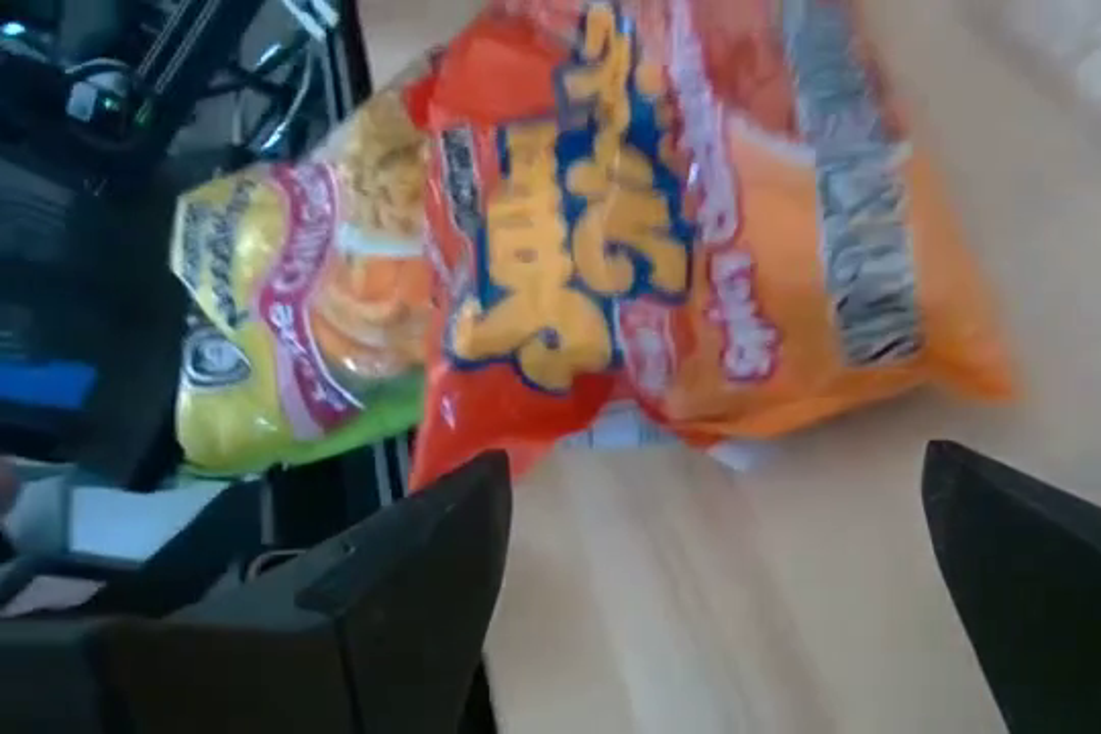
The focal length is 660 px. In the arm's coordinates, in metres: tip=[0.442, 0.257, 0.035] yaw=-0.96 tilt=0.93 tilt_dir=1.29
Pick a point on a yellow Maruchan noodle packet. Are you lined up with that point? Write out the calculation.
Yellow Maruchan noodle packet: at (300, 264)
Going straight down, the gripper lands at: (816, 501)
Error right in the image: about -0.114 m
Error up in the image: about 0.066 m
Image right, in the arm's axes = (cos(yaw), sin(yaw)) = (cos(-0.96), sin(-0.96)) = (0.574, -0.819)
Image up, in the arm's axes = (-sin(yaw), cos(yaw)) = (0.819, 0.574)
Move = error right * image right + error up * image up = -0.114 * (0.574, -0.819) + 0.066 * (0.819, 0.574) = (-0.011, 0.131) m
Goal = tip + move = (0.442, 0.257) + (-0.011, 0.131) = (0.431, 0.388) m
Length of the move = sqrt((-0.011)^2 + 0.131^2) = 0.131 m
Lined up (within 0.02 m)? 0.131 >= 0.02, so no
